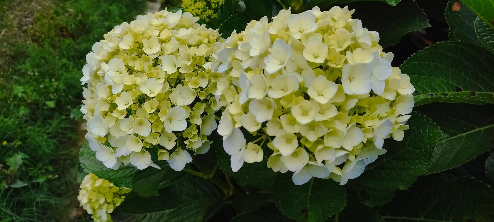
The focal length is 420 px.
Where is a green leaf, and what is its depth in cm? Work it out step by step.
Pixel: (397, 162)
Edge pixels: (361, 200), (435, 124)
Apparent size = √((435 − 361)² + (200 − 124)²) = 106 px
Actual size ≈ 9.5 cm
Depth = focal length × actual size / apparent size = 420 × 9.5 / 106 = 37.6 cm
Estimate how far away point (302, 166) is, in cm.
30.1
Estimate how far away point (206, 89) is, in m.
0.38
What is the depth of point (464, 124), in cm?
42.7
